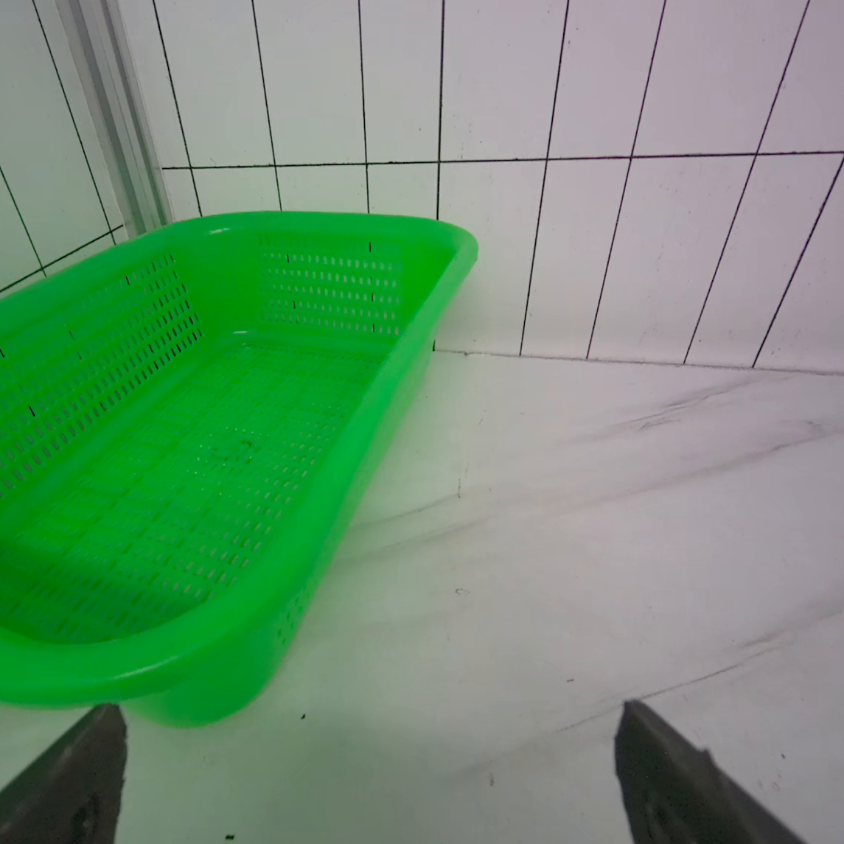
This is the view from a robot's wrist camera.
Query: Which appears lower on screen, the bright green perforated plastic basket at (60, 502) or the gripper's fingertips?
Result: the gripper's fingertips
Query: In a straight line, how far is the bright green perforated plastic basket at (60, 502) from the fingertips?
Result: 0.27m
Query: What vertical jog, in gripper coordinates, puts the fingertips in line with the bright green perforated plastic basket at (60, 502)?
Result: down: 0.07m
